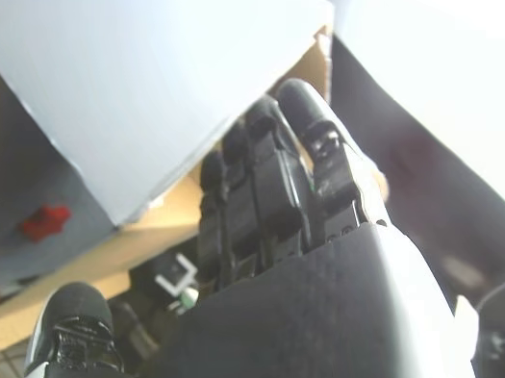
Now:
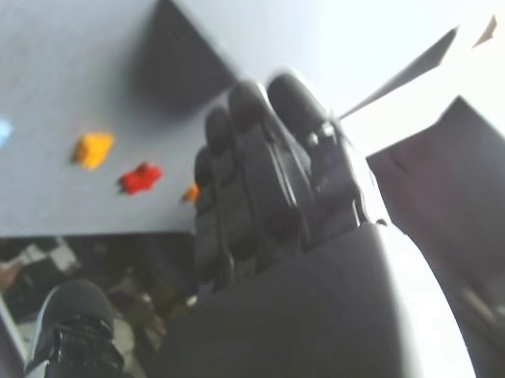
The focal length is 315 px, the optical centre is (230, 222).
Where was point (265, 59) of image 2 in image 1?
[73, 121]
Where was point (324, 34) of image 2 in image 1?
[134, 88]
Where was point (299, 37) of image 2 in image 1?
[107, 92]
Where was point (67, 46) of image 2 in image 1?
out of view
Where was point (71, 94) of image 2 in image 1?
out of view
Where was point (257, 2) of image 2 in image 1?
[59, 48]
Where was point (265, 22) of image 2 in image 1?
[69, 74]
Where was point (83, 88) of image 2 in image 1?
out of view
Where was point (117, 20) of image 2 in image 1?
out of view
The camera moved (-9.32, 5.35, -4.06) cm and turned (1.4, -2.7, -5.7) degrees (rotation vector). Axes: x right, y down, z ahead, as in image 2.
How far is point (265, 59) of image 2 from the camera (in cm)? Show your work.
Same point in image 1: (73, 121)
Lens distortion: small
With the camera's turn undone = (73, 121) rotated by (-1.4, 2.7, 5.7) degrees = (102, 118)
Disparity in x = 102 - 265 = -163 px
Pixels from centre = 102 - 230 = -128 px
Depth = (focal length * move right - pixels from centre * move ahead) / disparity = (315 * (-9.32) - (-128) * (-4.06)) / (-163) = (-2935.8 - 519.68) / (-163) = -3455.48 / (-163) = 21.2 cm
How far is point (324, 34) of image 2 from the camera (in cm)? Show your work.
Same point in image 1: (134, 88)
Lens distortion: small
With the camera's turn undone = (134, 88) rotated by (-1.4, 2.7, 5.7) degrees = (164, 91)
Disparity in x = 164 - 324 = -160 px
Pixels from centre = 164 - 230 = -66 px
Depth = (focal length * move right - pixels from centre * move ahead) / disparity = (315 * (-9.32) - (-66) * (-4.06)) / (-160) = (-2935.8 - 267.96) / (-160) = -3203.76 / (-160) = 20.0 cm
